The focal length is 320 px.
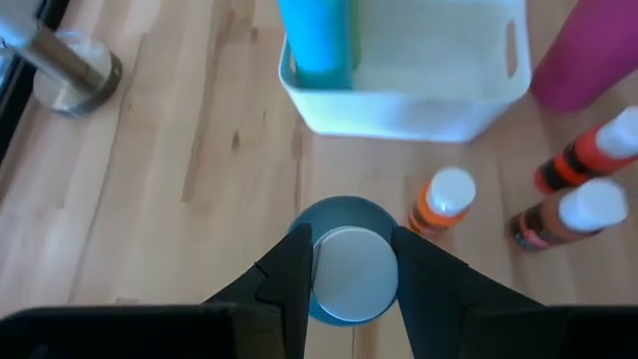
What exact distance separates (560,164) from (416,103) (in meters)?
0.125

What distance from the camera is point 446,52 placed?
0.345 metres

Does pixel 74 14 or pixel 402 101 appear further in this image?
pixel 74 14

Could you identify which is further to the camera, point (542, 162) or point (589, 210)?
point (542, 162)

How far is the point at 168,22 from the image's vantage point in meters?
0.410

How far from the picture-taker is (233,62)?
377 mm

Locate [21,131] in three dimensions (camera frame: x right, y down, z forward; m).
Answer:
(-0.355, -0.061, 0.378)

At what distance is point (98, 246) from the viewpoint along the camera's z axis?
1.044ft

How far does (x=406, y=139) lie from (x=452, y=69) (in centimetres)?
9.5

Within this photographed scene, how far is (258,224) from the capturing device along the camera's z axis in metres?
0.308

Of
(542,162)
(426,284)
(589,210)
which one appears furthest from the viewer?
(542,162)

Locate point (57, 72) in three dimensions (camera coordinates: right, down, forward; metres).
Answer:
(-0.290, -0.121, 0.350)

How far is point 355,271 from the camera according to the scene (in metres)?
0.091

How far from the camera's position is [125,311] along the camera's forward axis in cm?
3.5

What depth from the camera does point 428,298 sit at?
0.075 m

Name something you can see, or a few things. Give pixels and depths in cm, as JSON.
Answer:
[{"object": "teal paint bottle", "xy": [344, 274], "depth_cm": 9.0}, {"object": "orange bottle", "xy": [444, 200], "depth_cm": 19.7}]

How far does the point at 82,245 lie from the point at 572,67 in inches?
18.85

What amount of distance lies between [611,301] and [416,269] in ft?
0.915
